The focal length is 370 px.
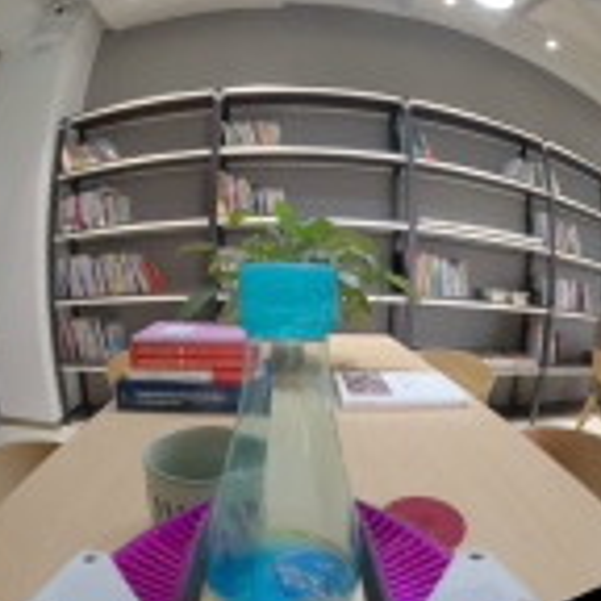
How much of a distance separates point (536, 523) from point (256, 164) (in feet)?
7.453

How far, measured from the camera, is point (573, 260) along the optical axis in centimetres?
210.3

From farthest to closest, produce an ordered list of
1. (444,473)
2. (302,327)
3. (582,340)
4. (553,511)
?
(582,340), (444,473), (553,511), (302,327)

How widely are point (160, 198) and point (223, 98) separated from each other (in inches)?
30.01

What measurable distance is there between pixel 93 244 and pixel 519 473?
2.540 m

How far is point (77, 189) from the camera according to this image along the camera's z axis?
212.2 centimetres

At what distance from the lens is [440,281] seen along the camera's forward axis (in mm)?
2138

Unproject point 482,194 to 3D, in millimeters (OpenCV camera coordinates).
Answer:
(1280, -801, 2280)

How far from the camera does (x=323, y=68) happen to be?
2.186 m

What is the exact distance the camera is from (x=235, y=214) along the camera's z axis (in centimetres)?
90.5

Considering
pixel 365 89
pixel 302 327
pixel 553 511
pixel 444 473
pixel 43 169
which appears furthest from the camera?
pixel 365 89

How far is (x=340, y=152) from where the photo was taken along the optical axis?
1.935 meters

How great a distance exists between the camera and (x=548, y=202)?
2.014 meters

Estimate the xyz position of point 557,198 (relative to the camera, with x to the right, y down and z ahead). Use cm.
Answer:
(184.0, -82.8, 204.2)

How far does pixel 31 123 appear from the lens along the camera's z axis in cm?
171.9

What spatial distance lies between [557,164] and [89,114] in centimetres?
348.6

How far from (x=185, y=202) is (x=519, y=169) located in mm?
2293

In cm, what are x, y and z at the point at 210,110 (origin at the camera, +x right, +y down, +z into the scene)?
(-56.1, -129.4, 214.0)

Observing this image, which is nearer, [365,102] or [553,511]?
[553,511]

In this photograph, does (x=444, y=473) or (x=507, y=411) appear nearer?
(x=444, y=473)

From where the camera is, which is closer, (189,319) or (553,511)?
(553,511)

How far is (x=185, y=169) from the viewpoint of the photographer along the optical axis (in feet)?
7.145

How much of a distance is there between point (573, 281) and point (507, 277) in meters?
0.632
